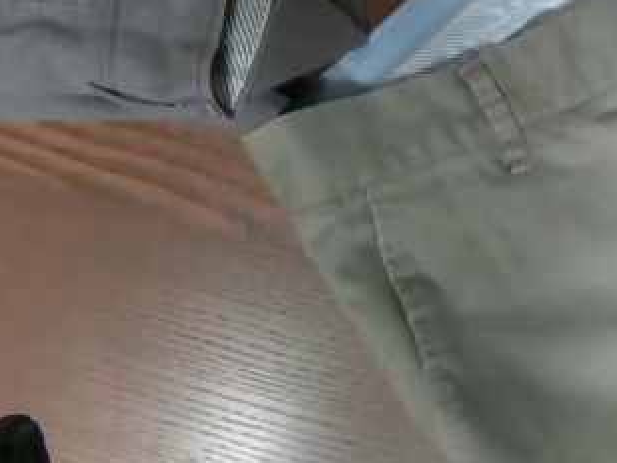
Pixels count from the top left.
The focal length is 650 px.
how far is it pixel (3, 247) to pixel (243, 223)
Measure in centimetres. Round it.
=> about 11 centimetres
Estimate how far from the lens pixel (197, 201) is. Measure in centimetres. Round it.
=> about 29 centimetres
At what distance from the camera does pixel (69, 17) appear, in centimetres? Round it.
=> about 23 centimetres
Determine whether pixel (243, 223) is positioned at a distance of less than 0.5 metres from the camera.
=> yes
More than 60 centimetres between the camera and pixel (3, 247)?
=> no
